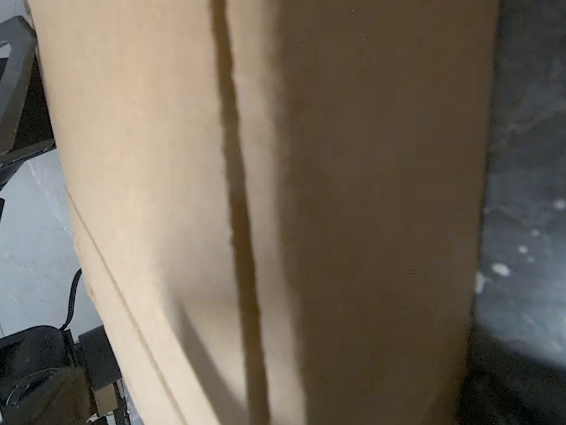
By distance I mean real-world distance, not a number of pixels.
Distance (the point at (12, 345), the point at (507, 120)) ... 52.4 centimetres.
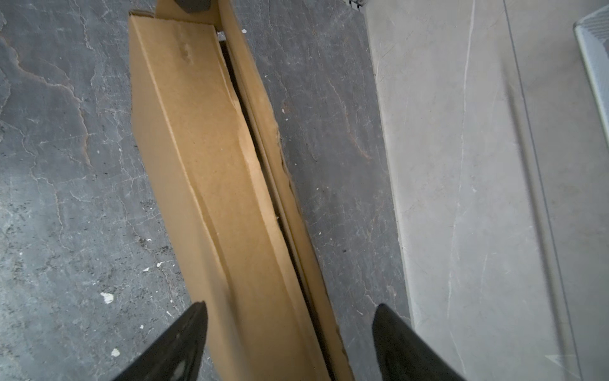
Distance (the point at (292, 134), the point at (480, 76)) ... 35.1 centimetres.
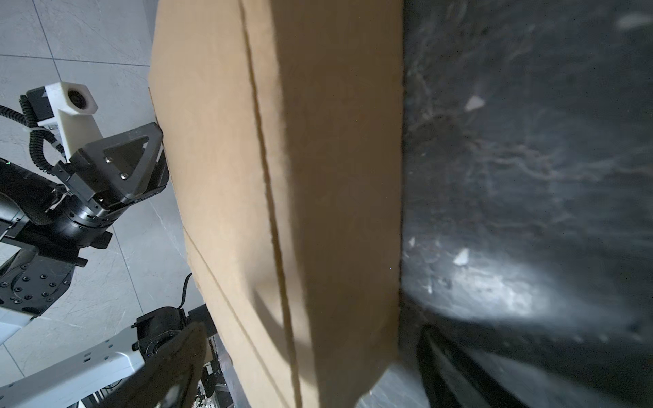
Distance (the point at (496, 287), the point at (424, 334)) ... 3.2 centimetres.
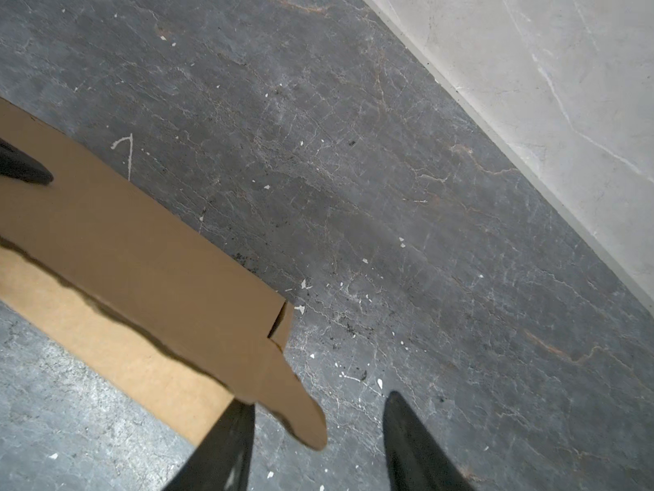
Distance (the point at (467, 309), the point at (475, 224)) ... 10.5 centimetres.
